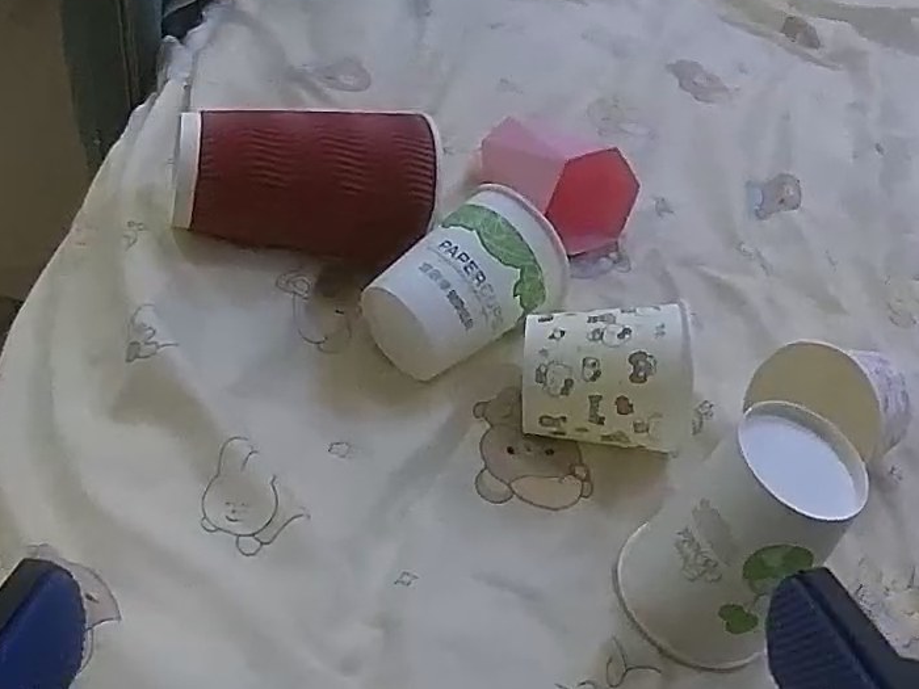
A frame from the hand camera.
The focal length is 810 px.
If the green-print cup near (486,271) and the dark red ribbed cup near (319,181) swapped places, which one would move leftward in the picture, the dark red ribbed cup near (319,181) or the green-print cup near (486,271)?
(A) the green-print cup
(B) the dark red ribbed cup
A
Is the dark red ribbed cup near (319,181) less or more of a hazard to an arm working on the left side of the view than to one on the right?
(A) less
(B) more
B
